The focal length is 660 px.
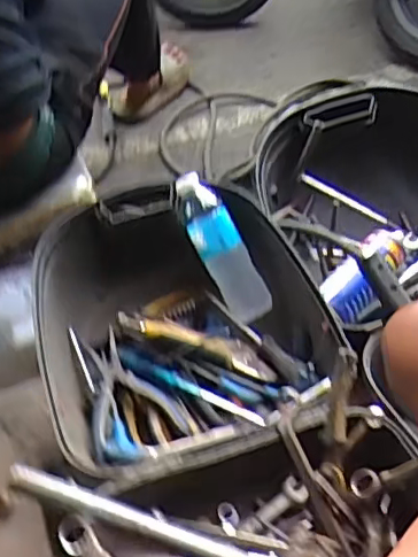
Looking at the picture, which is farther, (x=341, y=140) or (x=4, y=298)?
(x=4, y=298)

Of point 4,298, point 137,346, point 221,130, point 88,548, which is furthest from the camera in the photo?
point 221,130

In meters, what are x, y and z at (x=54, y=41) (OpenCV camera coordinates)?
(-0.249, -0.381, 1.101)

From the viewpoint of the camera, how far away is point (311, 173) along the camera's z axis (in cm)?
108.6

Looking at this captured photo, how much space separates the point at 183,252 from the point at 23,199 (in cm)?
31.3

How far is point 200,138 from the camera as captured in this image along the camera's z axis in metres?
1.833

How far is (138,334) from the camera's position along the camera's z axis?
0.888m

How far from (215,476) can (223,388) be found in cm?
16.2

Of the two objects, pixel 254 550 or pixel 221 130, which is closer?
pixel 254 550

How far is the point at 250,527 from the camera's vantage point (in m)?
0.719

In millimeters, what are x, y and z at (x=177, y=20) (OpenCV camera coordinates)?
(-103, -850, 2238)

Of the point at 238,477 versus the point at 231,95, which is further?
the point at 231,95

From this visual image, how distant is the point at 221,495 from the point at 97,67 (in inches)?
31.42

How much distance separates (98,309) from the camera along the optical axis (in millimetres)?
933

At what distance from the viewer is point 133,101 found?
1803mm

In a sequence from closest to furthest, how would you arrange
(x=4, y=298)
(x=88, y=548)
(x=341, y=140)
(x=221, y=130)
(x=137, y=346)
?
(x=88, y=548) → (x=137, y=346) → (x=341, y=140) → (x=4, y=298) → (x=221, y=130)

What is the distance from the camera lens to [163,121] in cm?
203.3

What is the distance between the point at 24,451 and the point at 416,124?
0.836 m

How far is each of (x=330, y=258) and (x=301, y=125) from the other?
0.242 meters

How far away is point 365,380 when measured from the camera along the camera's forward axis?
0.787 meters

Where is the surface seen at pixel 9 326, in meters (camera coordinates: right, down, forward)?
(-0.448, 0.109, 1.496)

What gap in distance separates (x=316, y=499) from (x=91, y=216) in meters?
0.474

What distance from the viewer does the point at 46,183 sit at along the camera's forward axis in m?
1.097
